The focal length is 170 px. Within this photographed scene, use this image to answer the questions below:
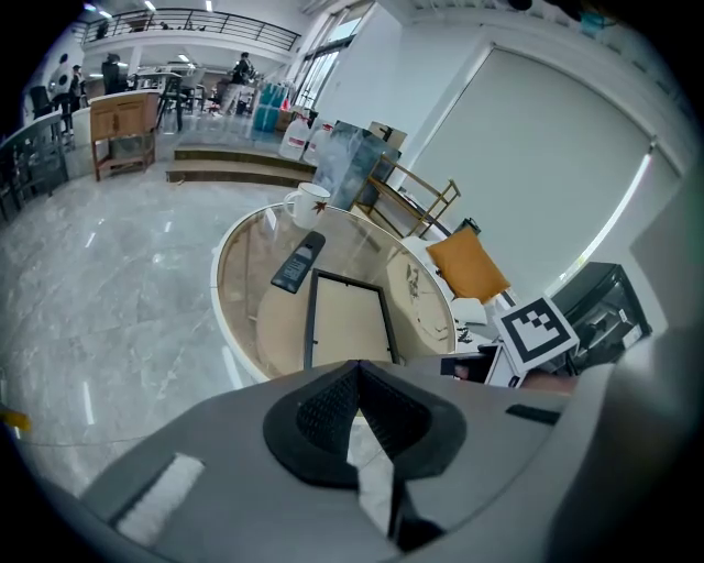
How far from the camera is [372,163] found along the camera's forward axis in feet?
4.301

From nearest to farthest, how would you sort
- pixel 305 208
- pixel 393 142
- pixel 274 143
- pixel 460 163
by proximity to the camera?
pixel 305 208 → pixel 460 163 → pixel 393 142 → pixel 274 143

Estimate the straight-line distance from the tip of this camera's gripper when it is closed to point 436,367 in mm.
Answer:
114

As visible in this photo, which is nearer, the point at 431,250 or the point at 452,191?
the point at 431,250

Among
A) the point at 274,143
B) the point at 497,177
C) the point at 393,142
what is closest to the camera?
the point at 497,177

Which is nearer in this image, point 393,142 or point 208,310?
point 208,310

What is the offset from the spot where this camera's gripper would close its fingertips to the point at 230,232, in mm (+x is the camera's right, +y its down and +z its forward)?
(-254, -146, 167)

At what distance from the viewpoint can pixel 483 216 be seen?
3.983 feet

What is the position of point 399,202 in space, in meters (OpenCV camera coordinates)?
(0.353, -0.608, 1.229)

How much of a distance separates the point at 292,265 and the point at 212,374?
527mm

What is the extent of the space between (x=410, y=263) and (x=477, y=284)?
2.377 feet

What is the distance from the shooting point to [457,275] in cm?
104.1

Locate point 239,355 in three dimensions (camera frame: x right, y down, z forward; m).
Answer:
(-0.140, 0.093, 0.167)

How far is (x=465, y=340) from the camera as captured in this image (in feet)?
2.557

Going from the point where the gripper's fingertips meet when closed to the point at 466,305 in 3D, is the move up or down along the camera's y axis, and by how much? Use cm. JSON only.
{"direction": "down", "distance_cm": 11.1}

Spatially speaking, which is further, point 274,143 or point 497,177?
point 274,143

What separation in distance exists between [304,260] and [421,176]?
181.8 cm

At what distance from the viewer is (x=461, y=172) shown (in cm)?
125.1

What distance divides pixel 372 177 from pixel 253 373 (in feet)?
5.438

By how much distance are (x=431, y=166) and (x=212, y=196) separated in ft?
6.609

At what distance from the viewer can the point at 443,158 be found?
133.0 cm

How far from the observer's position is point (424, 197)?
1653mm

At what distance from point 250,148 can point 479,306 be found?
260.1 cm

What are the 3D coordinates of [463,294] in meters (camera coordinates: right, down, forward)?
(0.721, 0.099, 0.994)

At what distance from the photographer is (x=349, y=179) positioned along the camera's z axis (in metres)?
1.354

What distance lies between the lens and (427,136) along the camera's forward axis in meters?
1.329

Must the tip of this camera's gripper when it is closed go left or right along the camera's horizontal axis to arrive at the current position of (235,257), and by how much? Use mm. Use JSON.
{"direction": "left", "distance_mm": 240}
